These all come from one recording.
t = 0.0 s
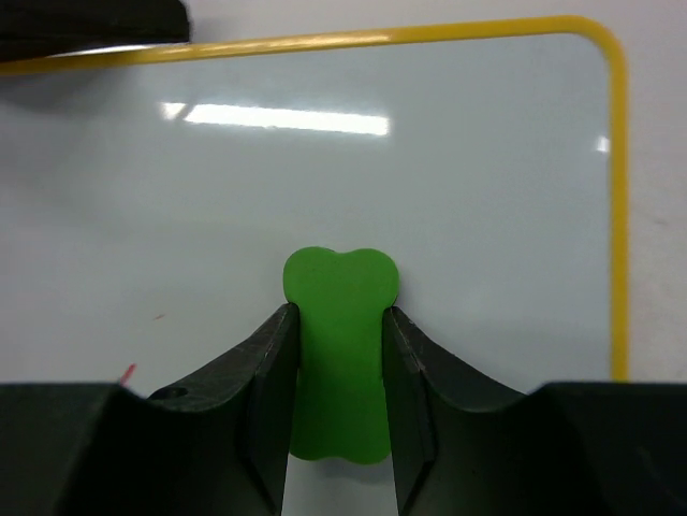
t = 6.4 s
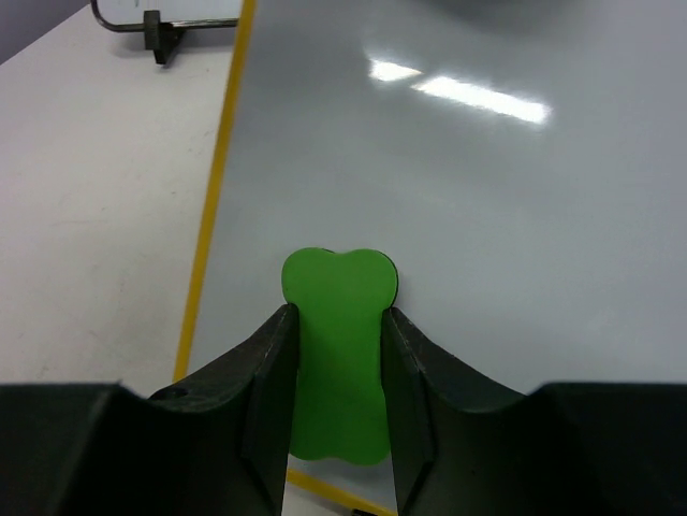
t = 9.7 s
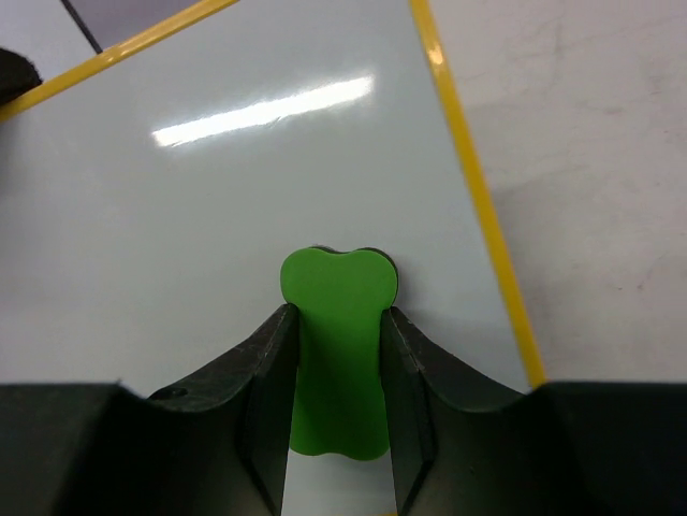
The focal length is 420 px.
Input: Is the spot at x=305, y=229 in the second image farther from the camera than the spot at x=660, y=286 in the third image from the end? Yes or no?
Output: no
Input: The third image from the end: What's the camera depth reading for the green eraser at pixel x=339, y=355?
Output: 5.5 inches
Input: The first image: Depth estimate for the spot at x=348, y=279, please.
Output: 5.6 inches
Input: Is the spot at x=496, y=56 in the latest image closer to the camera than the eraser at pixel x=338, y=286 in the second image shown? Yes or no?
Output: no
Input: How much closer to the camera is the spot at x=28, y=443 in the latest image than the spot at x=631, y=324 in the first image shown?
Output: 7.8 inches
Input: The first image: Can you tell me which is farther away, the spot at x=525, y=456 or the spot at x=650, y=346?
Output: the spot at x=650, y=346
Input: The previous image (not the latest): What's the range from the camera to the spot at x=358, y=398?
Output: 5.3 inches
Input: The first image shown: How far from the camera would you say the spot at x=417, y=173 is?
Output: 5.9 inches
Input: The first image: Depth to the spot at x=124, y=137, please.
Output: 6.2 inches
